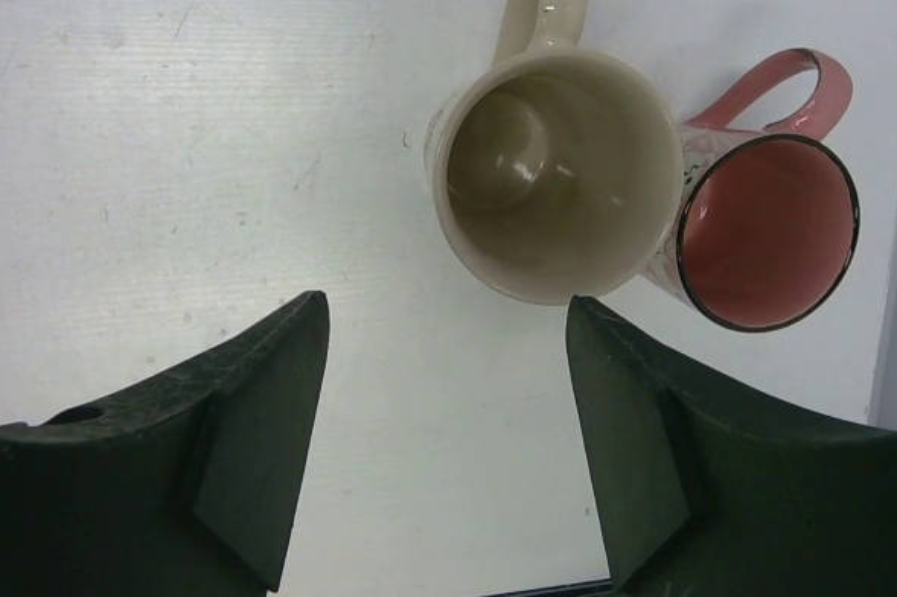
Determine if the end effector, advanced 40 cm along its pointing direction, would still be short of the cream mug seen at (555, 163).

No.

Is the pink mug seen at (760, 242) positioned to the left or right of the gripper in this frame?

Right.

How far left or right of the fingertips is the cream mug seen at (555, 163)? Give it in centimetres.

5.8 cm to the right.

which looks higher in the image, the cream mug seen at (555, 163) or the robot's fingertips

The cream mug seen at (555, 163).

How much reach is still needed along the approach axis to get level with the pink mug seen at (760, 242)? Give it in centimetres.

11.5 cm.

